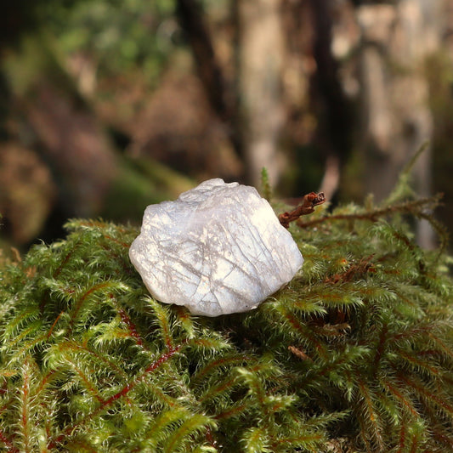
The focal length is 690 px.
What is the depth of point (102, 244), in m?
0.15
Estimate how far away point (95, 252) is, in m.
0.15
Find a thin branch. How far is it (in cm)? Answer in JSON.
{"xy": [379, 212], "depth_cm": 17.2}
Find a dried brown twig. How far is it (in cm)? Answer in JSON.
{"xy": [302, 208], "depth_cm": 14.2}
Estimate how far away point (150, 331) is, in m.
0.14
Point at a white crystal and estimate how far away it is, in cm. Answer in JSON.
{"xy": [214, 250], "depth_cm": 13.5}
